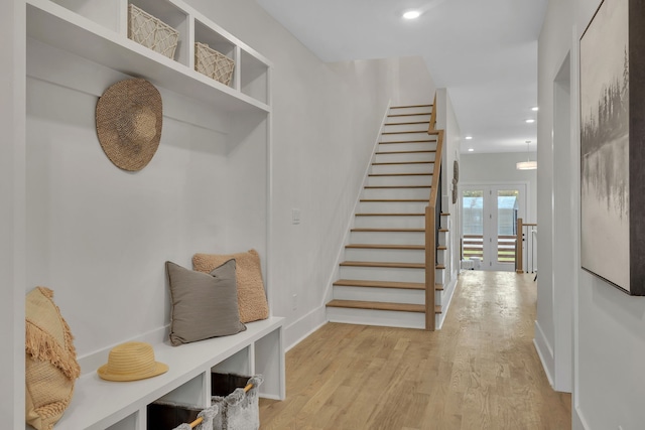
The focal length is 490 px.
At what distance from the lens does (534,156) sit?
11.6 meters

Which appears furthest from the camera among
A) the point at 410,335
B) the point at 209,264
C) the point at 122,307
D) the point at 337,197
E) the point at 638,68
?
the point at 337,197

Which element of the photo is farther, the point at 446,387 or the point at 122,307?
the point at 446,387

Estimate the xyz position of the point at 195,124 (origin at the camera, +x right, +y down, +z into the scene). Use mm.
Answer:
(-688, -490, 2633)

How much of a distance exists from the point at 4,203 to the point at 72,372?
59 centimetres

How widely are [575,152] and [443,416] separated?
1483 millimetres

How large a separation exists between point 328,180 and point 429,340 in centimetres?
177

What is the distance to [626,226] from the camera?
1.35 meters

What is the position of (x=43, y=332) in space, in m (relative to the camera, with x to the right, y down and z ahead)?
(-0.82, 0.35, 1.43)

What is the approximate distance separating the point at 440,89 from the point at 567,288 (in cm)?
336

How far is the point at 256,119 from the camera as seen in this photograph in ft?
9.33

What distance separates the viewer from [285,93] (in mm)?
3756

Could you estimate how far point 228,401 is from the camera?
2158 millimetres

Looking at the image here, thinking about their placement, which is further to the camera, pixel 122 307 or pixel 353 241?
pixel 353 241

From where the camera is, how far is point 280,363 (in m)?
2.73

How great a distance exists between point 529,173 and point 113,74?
10.9m

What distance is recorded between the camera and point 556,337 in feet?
9.55

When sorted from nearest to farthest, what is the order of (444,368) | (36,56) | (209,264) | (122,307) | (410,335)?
(36,56)
(122,307)
(209,264)
(444,368)
(410,335)

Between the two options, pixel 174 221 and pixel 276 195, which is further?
pixel 276 195

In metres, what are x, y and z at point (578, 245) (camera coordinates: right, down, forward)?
(1.12, 0.13, 2.13)

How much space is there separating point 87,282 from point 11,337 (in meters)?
0.75

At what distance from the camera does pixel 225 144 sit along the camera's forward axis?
2916 mm

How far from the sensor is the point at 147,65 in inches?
79.5
